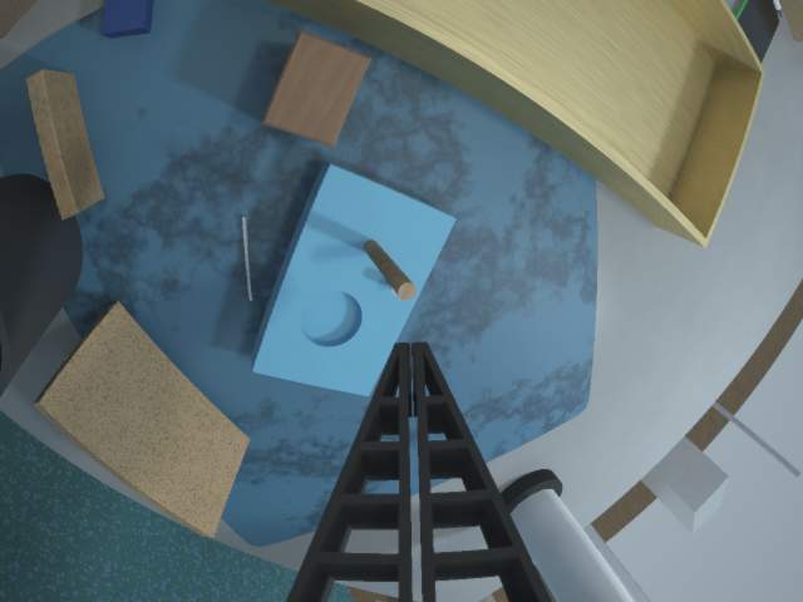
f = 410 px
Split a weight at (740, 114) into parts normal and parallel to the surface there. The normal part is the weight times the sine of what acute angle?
0°
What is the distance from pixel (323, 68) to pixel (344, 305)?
134 millimeters
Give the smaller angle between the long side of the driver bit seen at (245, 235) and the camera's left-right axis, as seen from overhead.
87°
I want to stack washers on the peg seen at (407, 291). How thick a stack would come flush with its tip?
62 millimeters
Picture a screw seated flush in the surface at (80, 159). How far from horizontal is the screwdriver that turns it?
0°
